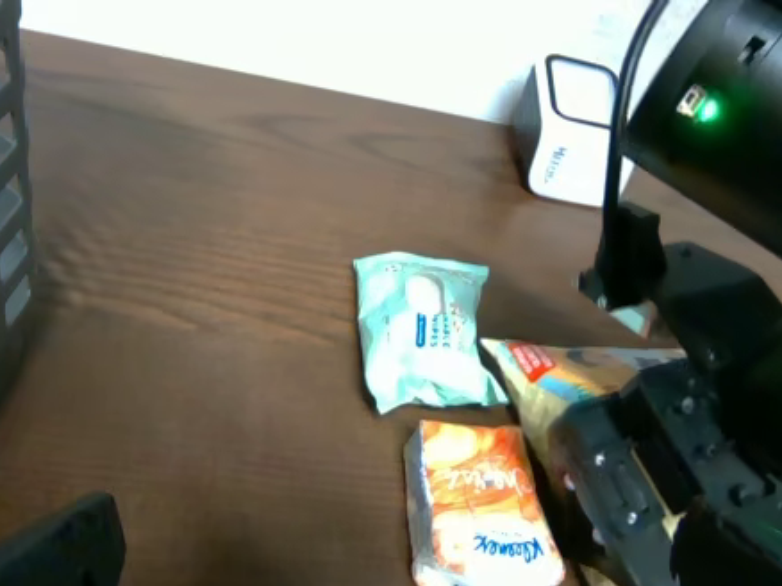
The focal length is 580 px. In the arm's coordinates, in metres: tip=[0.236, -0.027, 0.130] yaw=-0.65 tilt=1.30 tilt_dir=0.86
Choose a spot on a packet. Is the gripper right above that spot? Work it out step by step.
Packet: pixel (420, 292)
Where the gripper would land: below the image
Gap right in the image ≈ 0.040 m
Gap up in the image ≈ 0.200 m
Image right, in the arm's axes = (cos(yaw), sin(yaw)) = (cos(-0.65), sin(-0.65)) = (0.796, -0.605)
Image up, in the arm's axes = (-sin(yaw), cos(yaw)) = (0.605, 0.796)
Move = gap right * image right + gap up * image up = 0.040 * (0.796, -0.605) + 0.200 * (0.605, 0.796) = (0.153, 0.135) m
Goal = tip + move = (0.236, -0.027) + (0.153, 0.135) = (0.389, 0.108) m
Length of the move = sqrt(0.153^2 + 0.135^2) = 0.204 m
Lined up (within 0.02 m)? 0.204 >= 0.02, so no
